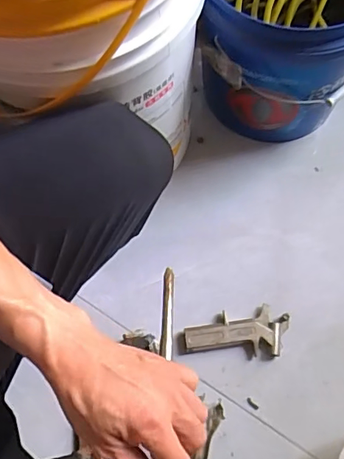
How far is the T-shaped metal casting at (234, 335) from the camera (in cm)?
67.4
